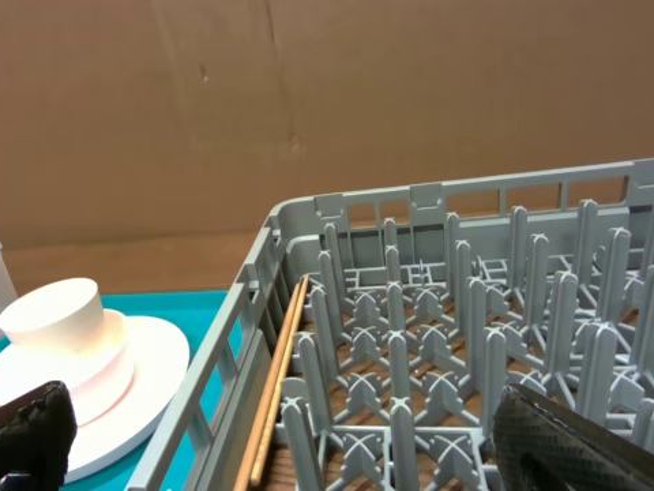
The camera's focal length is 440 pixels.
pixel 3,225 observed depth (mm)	754
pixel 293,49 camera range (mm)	549
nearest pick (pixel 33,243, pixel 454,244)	pixel 454,244
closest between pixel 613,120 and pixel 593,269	pixel 593,269
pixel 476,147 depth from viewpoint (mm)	572
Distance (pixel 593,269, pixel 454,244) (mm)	119
